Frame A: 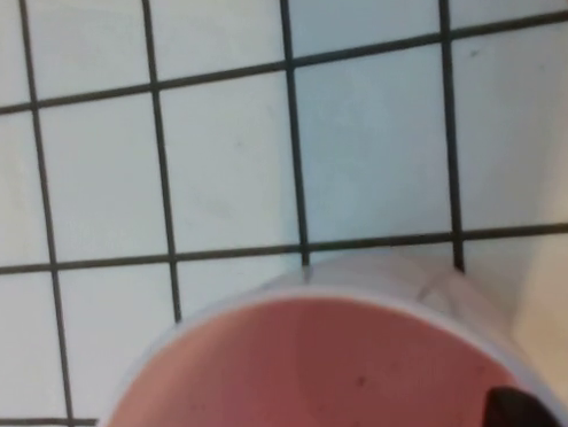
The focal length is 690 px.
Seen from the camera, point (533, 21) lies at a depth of 0.157m.
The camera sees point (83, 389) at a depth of 0.203m.
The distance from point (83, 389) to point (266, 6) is 0.121m.
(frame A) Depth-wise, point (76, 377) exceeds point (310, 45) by 0.031m.
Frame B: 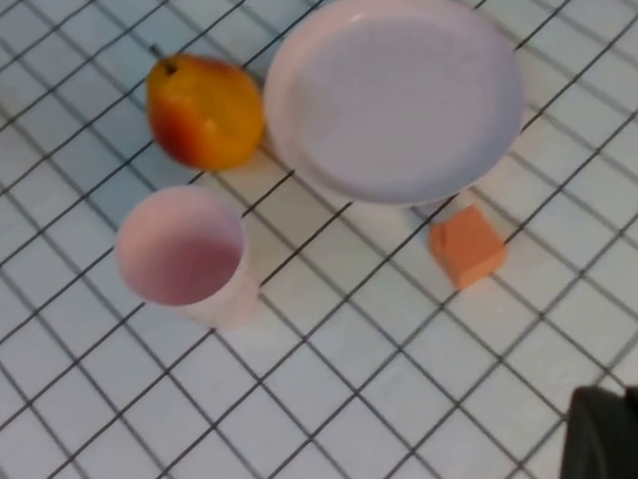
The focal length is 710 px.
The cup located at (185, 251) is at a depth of 0.444m.
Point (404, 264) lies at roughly 0.457m from the camera.
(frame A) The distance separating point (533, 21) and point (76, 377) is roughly 0.155m.
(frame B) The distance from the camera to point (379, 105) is 0.499m.
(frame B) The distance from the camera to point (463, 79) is 0.502m.
